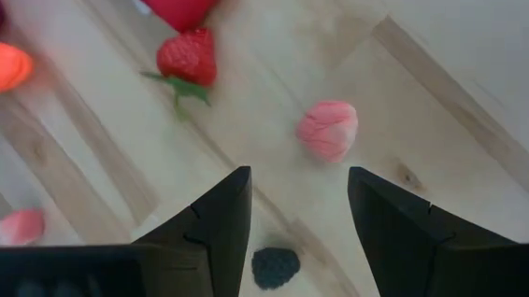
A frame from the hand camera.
**Question:** is the strawberry thinner than 6.8 centimetres across
Yes or no?
**Answer:** yes

**Question:** In the actual world, the strawberry at (189, 56) is how far from the dark berry at (275, 267)? I need it in cm. Just the number.
**Answer:** 12.3

